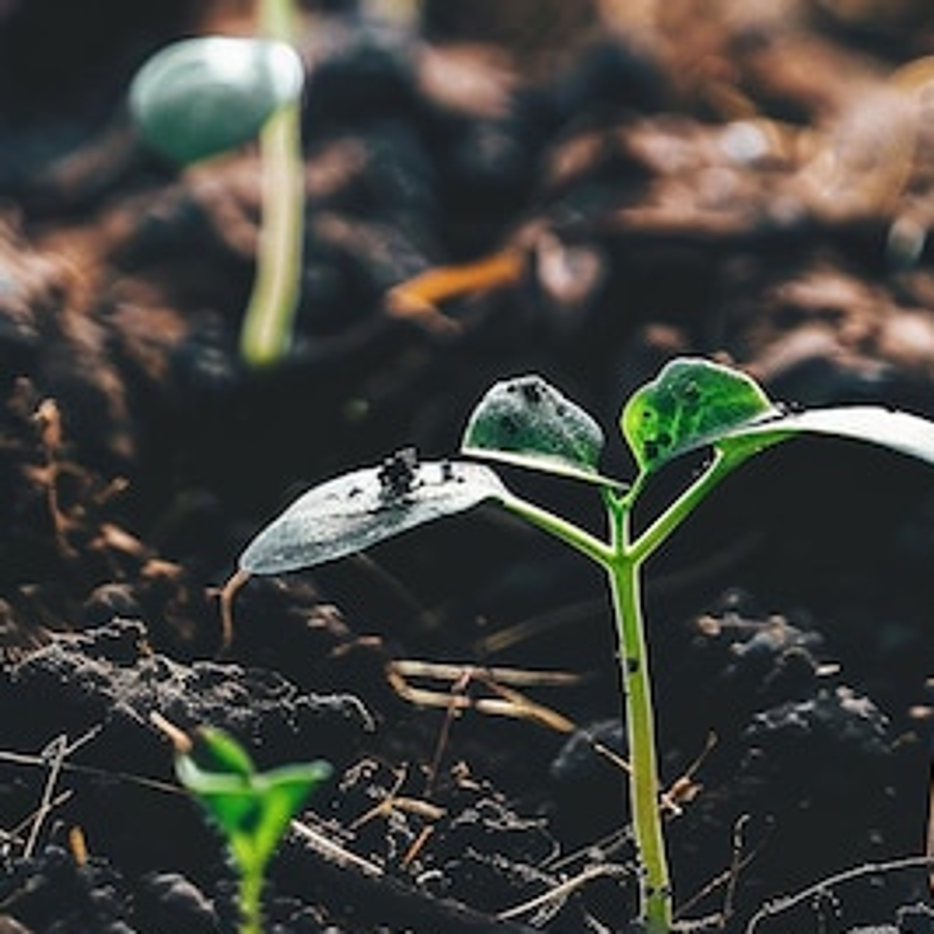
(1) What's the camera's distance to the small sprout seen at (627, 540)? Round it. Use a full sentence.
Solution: Measured from the camera, the small sprout seen at (627, 540) is 30 centimetres away.
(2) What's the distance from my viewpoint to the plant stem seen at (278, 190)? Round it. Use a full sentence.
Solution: Relative to the camera, the plant stem seen at (278, 190) sits at a depth of 39 centimetres.
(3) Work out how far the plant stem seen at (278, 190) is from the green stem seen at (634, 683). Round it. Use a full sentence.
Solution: The plant stem seen at (278, 190) and the green stem seen at (634, 683) sit about 11 centimetres from each other.
